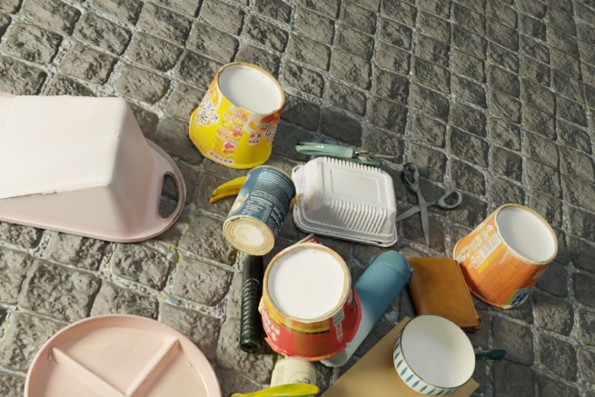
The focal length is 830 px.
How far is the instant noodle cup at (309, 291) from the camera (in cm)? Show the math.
Edge pixels: (311, 235), (311, 362)
Physical span across the line of sight ≈ 16.2 cm
Span in pixels = 362 - 235 = 127 px
Distance from the camera = focal length × physical span / span in pixels = 830 × 16.2 / 127 = 105.9 cm
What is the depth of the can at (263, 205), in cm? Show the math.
Edge pixels: (277, 169), (241, 252)
Physical span across the line of sight ≈ 12.7 cm
Span in pixels = √((277 - 241)² + (252 - 169)²) = 90 px
Distance from the camera = focal length × physical span / span in pixels = 830 × 12.7 / 90 = 117.1 cm
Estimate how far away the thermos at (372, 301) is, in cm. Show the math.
Edge pixels: (402, 254), (320, 361)
Physical span across the line of sight ≈ 19.6 cm
Span in pixels = √((402 - 320)² + (361 - 254)²) = 135 px
Distance from the camera = focal length × physical span / span in pixels = 830 × 19.6 / 135 = 120.5 cm
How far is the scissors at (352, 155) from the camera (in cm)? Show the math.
Edge pixels: (295, 145), (393, 161)
Physical span across the line of sight ≈ 15.9 cm
Span in pixels = √((393 - 295)² + (161 - 145)²) = 99 px
Distance from the camera = focal length × physical span / span in pixels = 830 × 15.9 / 99 = 133.3 cm
